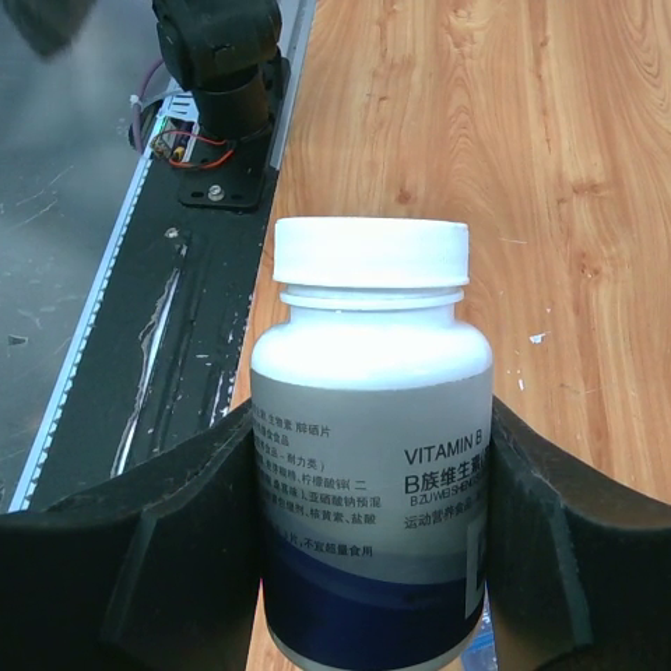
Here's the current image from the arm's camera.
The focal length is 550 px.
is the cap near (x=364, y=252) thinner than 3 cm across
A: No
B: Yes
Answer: B
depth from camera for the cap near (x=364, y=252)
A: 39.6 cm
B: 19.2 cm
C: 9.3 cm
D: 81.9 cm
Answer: C
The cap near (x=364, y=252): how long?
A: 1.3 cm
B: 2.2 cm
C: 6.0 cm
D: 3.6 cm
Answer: D
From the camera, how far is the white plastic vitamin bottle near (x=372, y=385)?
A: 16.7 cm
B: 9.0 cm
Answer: B
